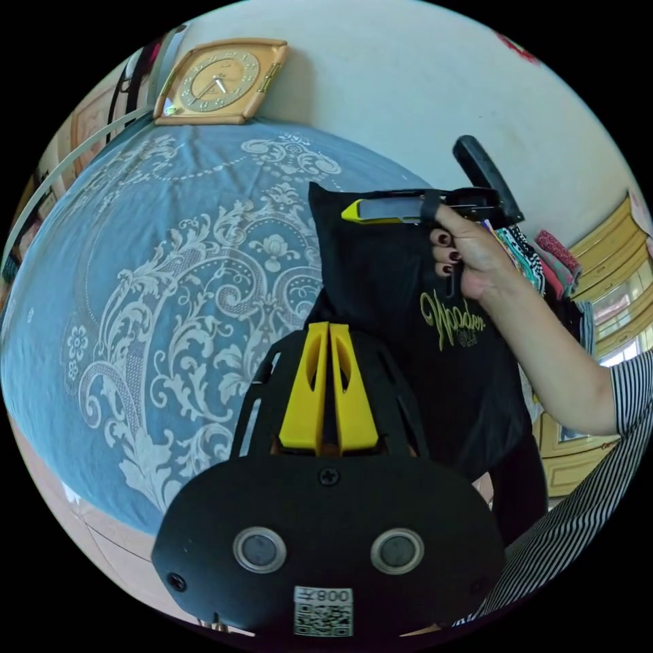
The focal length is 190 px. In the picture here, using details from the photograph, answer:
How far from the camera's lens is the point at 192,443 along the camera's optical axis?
0.524ft

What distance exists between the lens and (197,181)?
0.919 feet

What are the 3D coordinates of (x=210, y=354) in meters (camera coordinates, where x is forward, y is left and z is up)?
(0.206, 0.146, -0.028)

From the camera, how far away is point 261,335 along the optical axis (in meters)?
0.241

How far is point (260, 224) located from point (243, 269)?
0.359ft

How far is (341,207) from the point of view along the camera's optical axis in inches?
14.99

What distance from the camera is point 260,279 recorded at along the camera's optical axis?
267 mm

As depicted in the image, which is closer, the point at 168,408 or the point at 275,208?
the point at 168,408

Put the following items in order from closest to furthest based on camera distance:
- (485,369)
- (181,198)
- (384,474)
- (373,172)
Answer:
(384,474), (181,198), (485,369), (373,172)

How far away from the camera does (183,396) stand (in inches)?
6.88

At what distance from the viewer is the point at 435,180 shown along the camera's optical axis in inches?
32.25

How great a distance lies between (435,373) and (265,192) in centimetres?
51.6

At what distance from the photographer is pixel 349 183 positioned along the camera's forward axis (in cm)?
47.1

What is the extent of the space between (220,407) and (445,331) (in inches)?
17.67

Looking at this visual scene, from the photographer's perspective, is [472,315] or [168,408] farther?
[472,315]

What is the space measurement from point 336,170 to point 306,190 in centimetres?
20.9

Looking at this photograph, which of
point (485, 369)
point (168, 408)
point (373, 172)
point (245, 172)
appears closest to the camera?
point (168, 408)

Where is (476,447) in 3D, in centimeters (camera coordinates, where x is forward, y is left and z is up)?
(31.2, -33.7, -26.8)

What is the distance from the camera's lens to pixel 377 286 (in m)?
0.332

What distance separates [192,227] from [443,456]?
0.616 m

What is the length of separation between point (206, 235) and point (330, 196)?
0.946 feet

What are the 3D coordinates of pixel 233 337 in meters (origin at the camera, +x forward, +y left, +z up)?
(0.225, 0.123, -0.009)

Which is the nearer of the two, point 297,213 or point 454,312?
point 297,213
